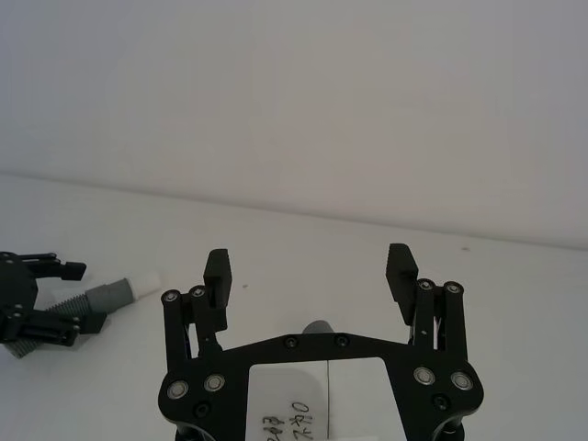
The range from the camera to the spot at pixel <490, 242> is 0.453 metres.
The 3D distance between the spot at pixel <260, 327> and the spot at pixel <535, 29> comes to 0.384 metres.
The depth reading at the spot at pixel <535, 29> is 0.344 metres.
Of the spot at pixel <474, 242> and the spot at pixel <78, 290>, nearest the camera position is the spot at pixel <78, 290>.
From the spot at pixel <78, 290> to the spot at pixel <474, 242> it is 0.451 metres.
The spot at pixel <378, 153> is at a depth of 0.435 metres.
